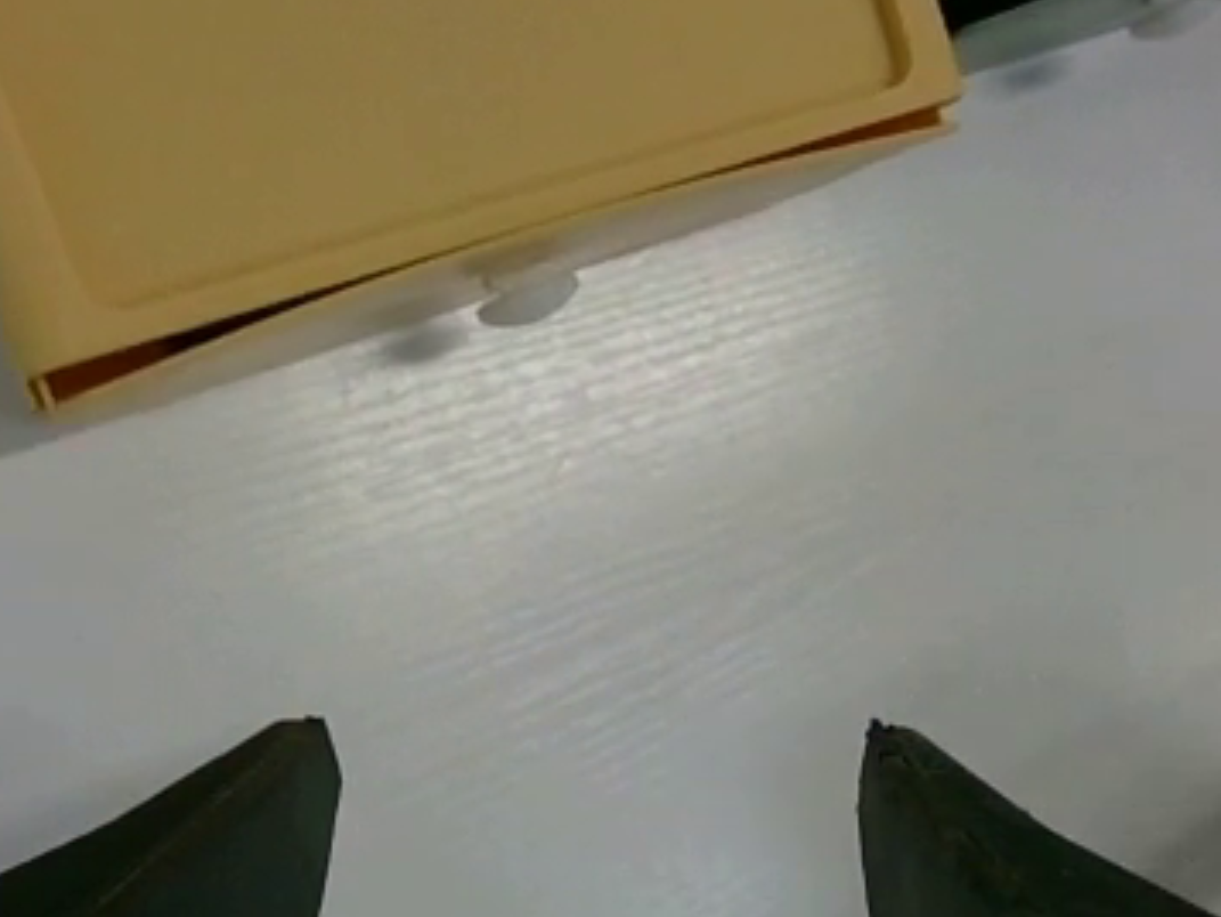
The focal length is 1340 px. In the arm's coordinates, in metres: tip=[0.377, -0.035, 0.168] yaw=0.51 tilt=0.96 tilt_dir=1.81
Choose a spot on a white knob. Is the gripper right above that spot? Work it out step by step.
White knob: pixel (521, 299)
Going straight down, the gripper lands at: (356, 703)
Error right in the image ≈ 0.026 m
Error up in the image ≈ 0.081 m
Image right, in the arm's axes = (cos(yaw), sin(yaw)) = (cos(0.51), sin(0.51)) = (0.873, 0.488)
Image up, in the arm's axes = (-sin(yaw), cos(yaw)) = (-0.488, 0.873)
Move = error right * image right + error up * image up = 0.026 * (0.873, 0.488) + 0.081 * (-0.488, 0.873) = (-0.017, 0.083) m
New position = tip + move = (0.377, -0.035) + (-0.017, 0.083) = (0.360, 0.048) m
Distance to move = sqrt((-0.017)^2 + 0.083^2) = 0.085 m
Lined up (within 0.02 m)? 0.085 >= 0.02, so no
